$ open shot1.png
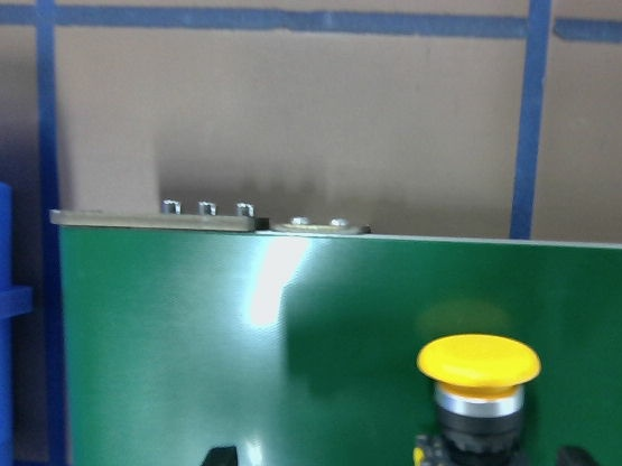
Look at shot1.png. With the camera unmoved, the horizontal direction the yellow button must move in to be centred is left.
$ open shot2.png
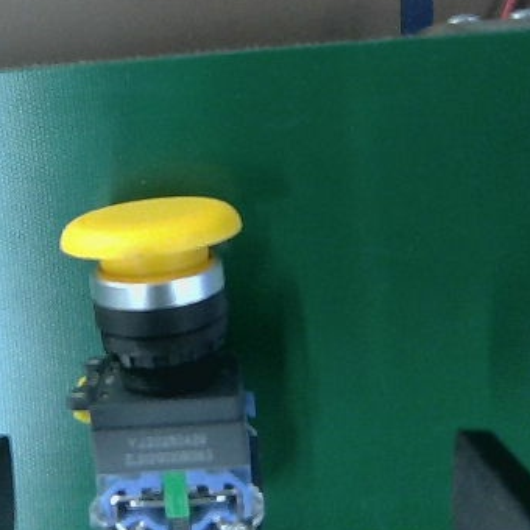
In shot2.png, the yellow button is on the left.
